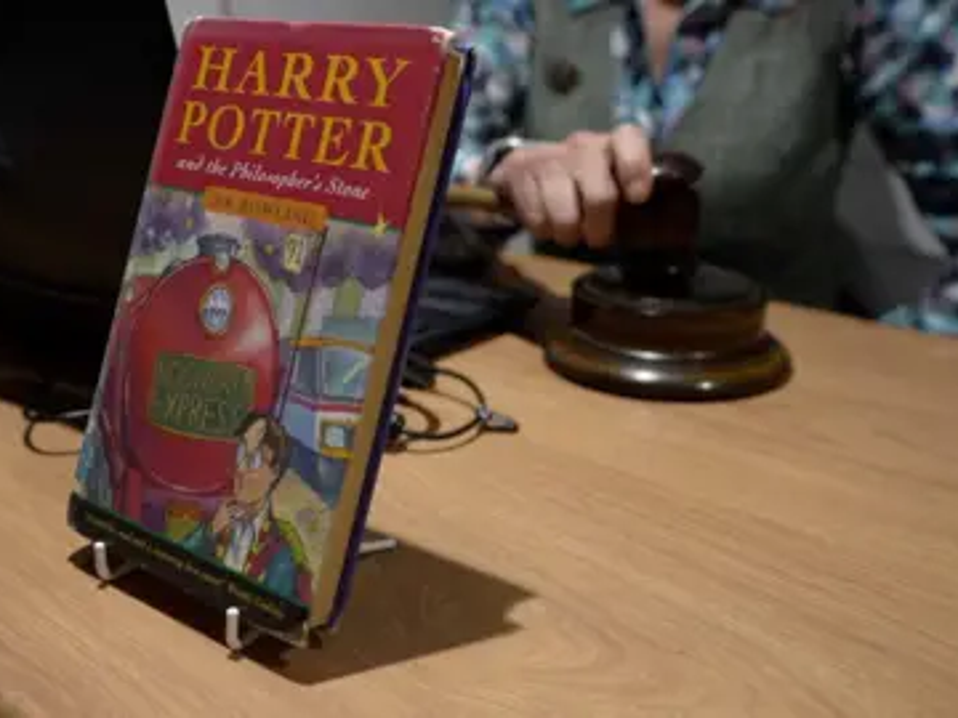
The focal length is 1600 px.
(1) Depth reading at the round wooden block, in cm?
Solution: 76.7
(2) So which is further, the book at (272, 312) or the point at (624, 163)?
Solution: point at (624, 163)
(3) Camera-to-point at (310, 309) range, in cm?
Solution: 52.5
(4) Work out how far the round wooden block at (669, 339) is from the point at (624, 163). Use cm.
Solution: 8.9
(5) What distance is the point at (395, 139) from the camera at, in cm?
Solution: 51.3
